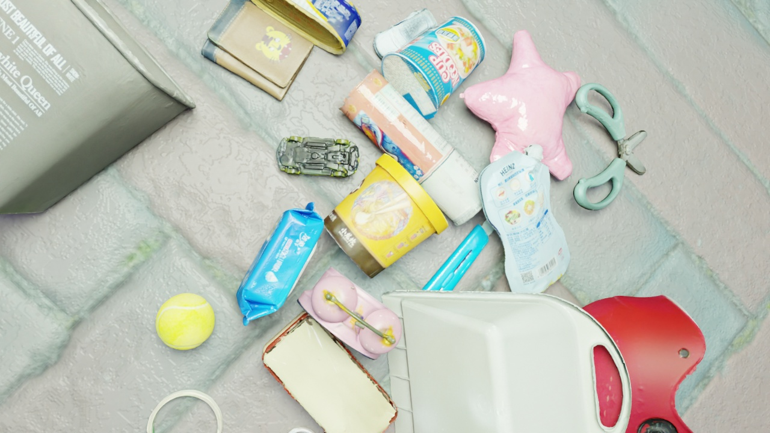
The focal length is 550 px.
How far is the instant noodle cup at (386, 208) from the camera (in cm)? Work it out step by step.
Opposite edges: (348, 257), (421, 185)
True size across the view ≈ 12.4 cm
Apparent size = √((421 - 348)² + (257 - 185)²) = 103 px
Depth = focal length · true size / apparent size = 550 · 12.4 / 103 = 66.2 cm
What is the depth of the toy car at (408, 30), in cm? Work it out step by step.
Opposite edges: (374, 50), (432, 15)
True size across the view ≈ 8.9 cm
Apparent size = √((432 - 374)² + (50 - 15)²) = 68 px
Depth = focal length · true size / apparent size = 550 · 8.9 / 68 = 72.0 cm
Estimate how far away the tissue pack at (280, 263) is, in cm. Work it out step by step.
Opposite edges: (313, 202), (243, 324)
True size across the view ≈ 16.6 cm
Apparent size = √((313 - 243)² + (324 - 202)²) = 141 px
Depth = focal length · true size / apparent size = 550 · 16.6 / 141 = 64.8 cm
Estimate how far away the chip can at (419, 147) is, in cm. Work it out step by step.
Opposite edges: (355, 86), (480, 210)
True size across the view ≈ 22.3 cm
Apparent size = √((480 - 355)² + (210 - 86)²) = 176 px
Depth = focal length · true size / apparent size = 550 · 22.3 / 176 = 69.7 cm
